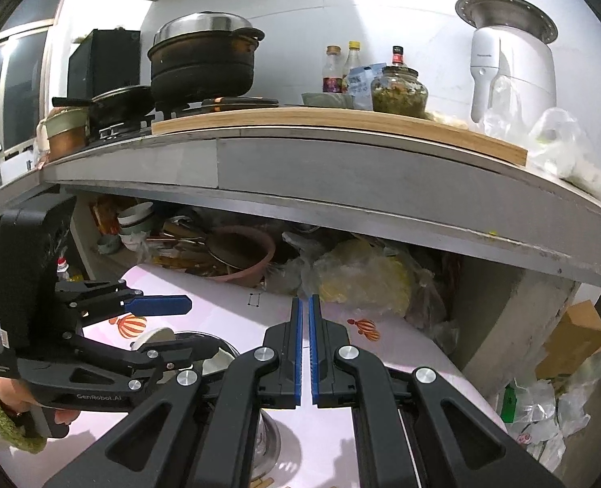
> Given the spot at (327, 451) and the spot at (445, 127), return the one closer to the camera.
spot at (445, 127)
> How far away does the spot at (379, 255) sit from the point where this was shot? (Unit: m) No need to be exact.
0.43
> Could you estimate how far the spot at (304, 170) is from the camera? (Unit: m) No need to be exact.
0.22
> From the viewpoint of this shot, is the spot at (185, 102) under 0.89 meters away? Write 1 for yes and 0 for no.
1
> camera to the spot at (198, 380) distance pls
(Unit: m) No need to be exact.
0.06
